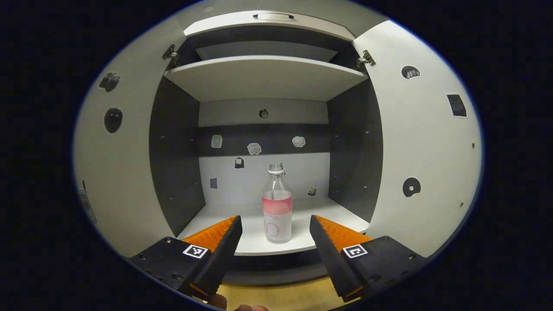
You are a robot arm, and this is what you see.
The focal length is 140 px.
(1) Estimate the real-world distance between the spot at column 173, row 206 and the spot at column 254, row 203. No need to be exact.
Solution: Roughly 29 cm
(2) What depth does the camera see the spot at column 370, row 95 at? No need to be exact.
Solution: Roughly 25 cm
(3) distance from camera to the spot at column 173, row 206? No need to be exact.
Solution: Roughly 24 cm
(4) Can you tell how far the spot at column 224, row 73 is from the camera? No need to be exact.
Solution: Roughly 25 cm
(5) How far from the camera would you say the spot at column 271, row 77 is? No need to be exact.
Solution: Roughly 29 cm
(6) Give the 3D distance separating the spot at column 292, row 232 and the spot at column 224, row 73. No need to be exact.
Solution: Roughly 46 cm
